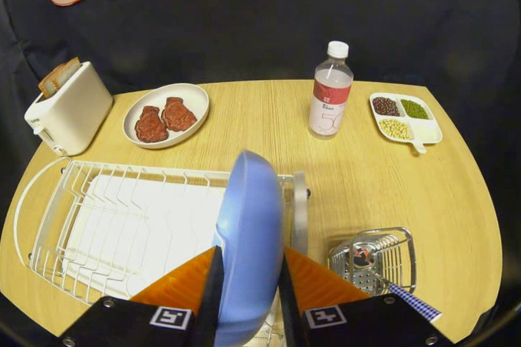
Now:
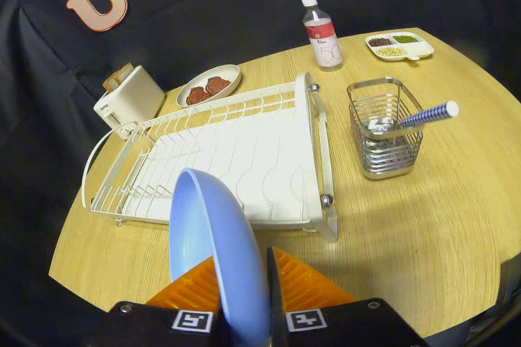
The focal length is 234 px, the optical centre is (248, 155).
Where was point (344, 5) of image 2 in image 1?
[358, 39]
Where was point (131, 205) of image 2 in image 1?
[68, 272]
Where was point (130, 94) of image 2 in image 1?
[68, 105]
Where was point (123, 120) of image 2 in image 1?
[58, 139]
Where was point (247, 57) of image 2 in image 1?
[222, 77]
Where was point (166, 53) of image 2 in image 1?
[125, 48]
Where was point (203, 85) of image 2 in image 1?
[160, 106]
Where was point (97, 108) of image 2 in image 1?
[28, 119]
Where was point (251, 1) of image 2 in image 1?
[251, 8]
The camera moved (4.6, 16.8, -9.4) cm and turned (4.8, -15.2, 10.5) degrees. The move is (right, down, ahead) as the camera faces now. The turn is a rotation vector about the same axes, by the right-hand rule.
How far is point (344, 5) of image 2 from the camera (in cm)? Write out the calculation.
In image 1: (358, 39)
Lens distortion: too large to triangulate
Depth by eye ≈ 50.4 cm
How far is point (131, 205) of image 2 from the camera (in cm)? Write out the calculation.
In image 1: (68, 272)
Lens distortion: too large to triangulate
Depth by eye ≈ 39.5 cm
